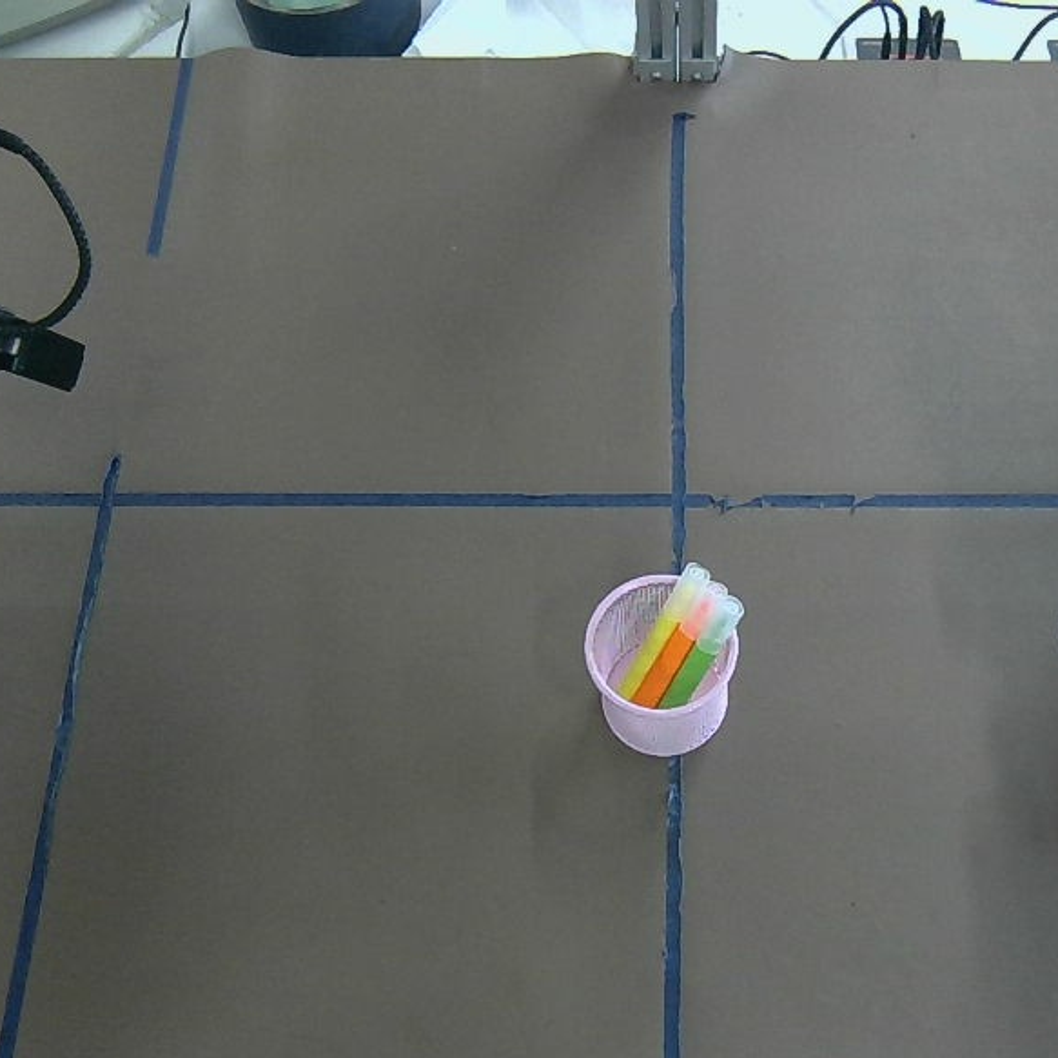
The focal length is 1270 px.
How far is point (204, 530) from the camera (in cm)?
89.0
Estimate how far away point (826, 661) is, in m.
0.856
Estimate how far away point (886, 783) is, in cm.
82.7
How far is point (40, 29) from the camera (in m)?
1.168
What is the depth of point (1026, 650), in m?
0.860
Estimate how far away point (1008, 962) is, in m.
0.788
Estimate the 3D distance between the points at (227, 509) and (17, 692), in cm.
18.3
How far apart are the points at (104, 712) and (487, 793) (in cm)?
26.0
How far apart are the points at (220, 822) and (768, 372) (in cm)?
49.3
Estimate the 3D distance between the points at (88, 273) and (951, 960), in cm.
80.3
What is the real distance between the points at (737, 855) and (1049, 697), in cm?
23.5
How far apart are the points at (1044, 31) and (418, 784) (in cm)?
87.9
